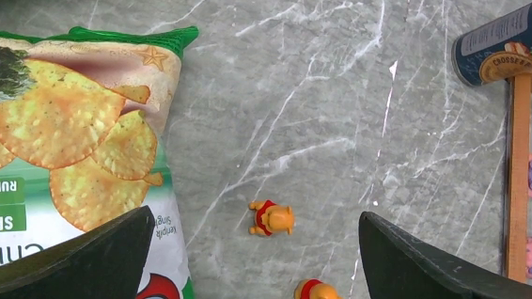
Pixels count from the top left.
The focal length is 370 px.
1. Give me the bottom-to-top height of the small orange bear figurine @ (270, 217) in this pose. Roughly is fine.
5 centimeters
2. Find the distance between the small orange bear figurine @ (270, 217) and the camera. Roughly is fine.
31 centimeters
